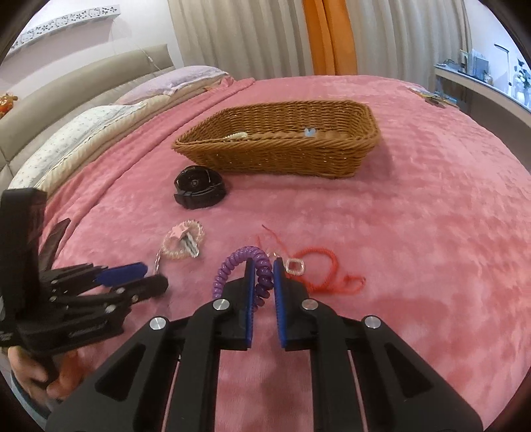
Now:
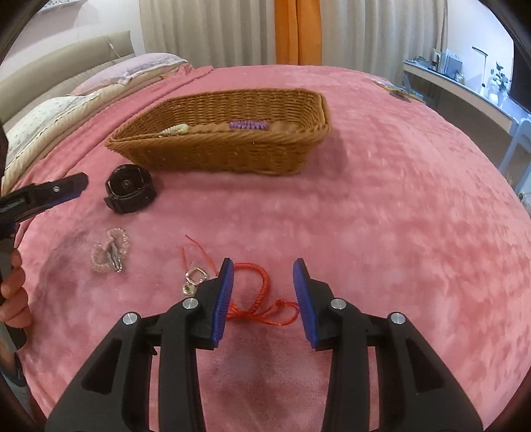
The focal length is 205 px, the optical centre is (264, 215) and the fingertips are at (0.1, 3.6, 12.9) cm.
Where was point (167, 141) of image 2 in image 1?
[238, 145]
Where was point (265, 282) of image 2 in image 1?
[334, 262]
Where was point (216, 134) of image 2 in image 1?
[286, 140]
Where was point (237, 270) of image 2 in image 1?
[309, 254]
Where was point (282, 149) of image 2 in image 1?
[342, 154]
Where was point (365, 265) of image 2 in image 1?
[413, 250]
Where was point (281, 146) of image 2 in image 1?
[342, 151]
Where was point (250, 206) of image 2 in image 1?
[315, 203]
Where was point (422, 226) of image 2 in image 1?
[458, 220]
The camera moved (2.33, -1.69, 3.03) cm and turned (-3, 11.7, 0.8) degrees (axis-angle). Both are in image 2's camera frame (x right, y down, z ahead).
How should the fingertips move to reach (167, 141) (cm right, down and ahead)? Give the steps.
Same point in image 1: (238, 145)
Lens distortion: too large to triangulate
Estimated depth ≈ 17.6 cm
Right of the camera ≈ -9.6 cm
Down from the camera ≈ -7.3 cm
Offset = (right, down, depth) - fingertips = (-9.6, -7.3, 17.6) - (0.1, 3.6, 12.9) = (-9.7, -10.9, 4.7) cm
Would closing now pinch that exact spot? no
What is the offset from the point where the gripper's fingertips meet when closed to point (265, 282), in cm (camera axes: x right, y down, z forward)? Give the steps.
Same point in image 1: (334, 262)
Lens distortion: small
With the camera's turn undone = (334, 262) rotated by (3, -11.7, -0.8) degrees = (290, 248)
Shift in y = 248 - 282 = -34 px
Pixels from centre = 248 - 215 = 33 px
Depth = (focal length × move down - pixels from centre × move ahead) / shift = (205 × (-1.69) - 33 × 3.03) / (-34) = (-346.45 - 99.99) / (-34) = -446.44 / (-34) = 13.1 cm
Right of the camera = (x - centre x) × depth / focal length = (265 - 264) × 13.1 / 205 = 0.1 cm
Down from the camera = (y - centre y) × depth / focal length = (282 - 215) × 13.1 / 205 = 4.3 cm
Offset = (right, down, depth) - fingertips = (0.1, 4.3, 13.1) - (0.1, 3.6, 12.9) = (0.0, 0.7, 0.2) cm
Would closing now pinch that exact spot? yes
